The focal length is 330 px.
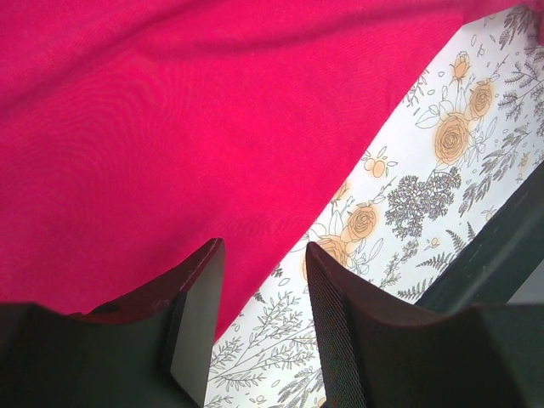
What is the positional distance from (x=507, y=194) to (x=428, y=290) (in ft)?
0.41

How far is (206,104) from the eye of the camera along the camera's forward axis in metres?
0.18

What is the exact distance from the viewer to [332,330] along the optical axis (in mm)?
85

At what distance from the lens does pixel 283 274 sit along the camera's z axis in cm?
23.9

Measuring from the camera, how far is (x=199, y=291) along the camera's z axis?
97 millimetres

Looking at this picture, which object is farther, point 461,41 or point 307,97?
point 461,41

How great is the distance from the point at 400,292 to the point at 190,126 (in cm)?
23.3

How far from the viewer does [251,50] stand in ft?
0.61

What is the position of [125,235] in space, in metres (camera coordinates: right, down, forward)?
(-0.077, 0.016, 0.184)

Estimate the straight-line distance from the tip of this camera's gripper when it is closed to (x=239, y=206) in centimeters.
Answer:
6.4

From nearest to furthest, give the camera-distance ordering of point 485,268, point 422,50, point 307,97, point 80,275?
point 80,275 < point 307,97 < point 422,50 < point 485,268

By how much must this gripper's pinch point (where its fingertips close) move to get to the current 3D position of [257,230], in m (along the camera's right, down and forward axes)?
(-0.004, -0.003, 0.068)

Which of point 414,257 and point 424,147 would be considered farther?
point 414,257

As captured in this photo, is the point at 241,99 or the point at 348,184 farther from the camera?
the point at 348,184

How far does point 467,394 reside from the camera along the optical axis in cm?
3.5

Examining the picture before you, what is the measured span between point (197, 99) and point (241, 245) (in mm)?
93

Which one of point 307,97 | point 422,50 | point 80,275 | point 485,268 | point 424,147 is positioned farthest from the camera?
point 485,268

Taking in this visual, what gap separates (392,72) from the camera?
0.749 ft

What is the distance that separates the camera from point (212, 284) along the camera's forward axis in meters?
0.12

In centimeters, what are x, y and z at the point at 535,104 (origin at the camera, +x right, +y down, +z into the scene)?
(25.0, -9.5, 30.5)

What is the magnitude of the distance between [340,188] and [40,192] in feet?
0.60

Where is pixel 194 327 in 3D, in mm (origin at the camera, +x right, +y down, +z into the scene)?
(-19, 33, 91)

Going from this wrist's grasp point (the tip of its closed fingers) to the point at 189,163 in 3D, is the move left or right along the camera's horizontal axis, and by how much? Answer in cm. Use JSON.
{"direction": "left", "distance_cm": 4.2}

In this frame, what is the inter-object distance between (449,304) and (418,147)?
6.91 inches

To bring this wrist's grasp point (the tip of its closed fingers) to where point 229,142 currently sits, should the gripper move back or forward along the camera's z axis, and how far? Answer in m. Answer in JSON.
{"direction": "forward", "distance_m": 0.046}

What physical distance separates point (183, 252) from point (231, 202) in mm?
42

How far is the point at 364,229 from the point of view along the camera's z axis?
0.850 ft
